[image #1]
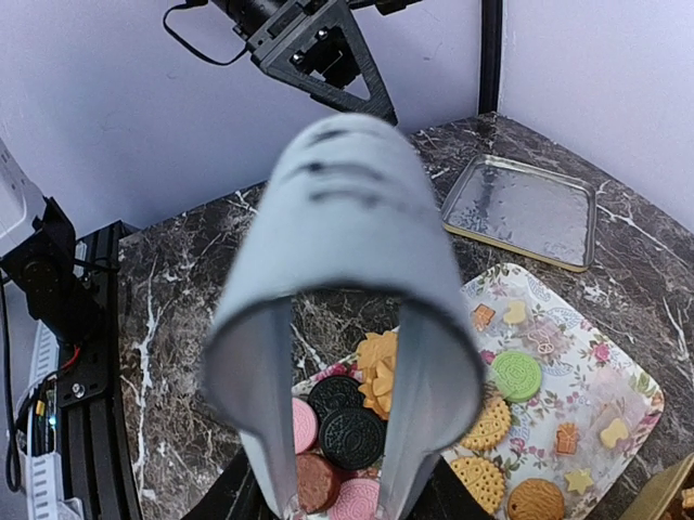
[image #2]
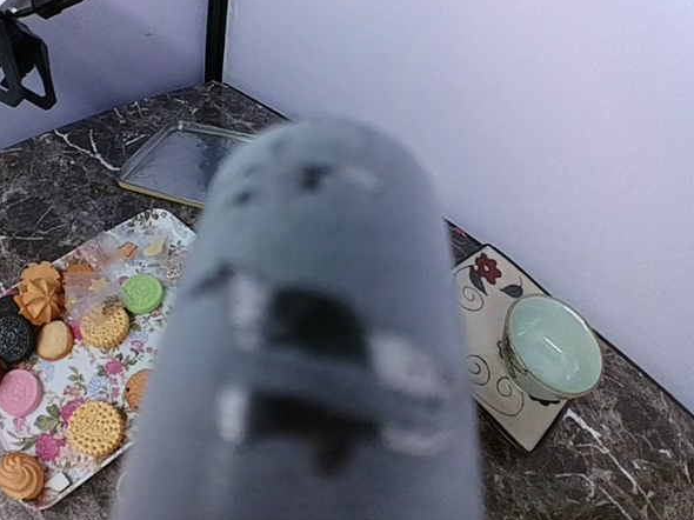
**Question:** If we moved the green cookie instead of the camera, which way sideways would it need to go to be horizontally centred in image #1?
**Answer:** left

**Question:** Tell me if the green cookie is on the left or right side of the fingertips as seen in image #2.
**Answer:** left

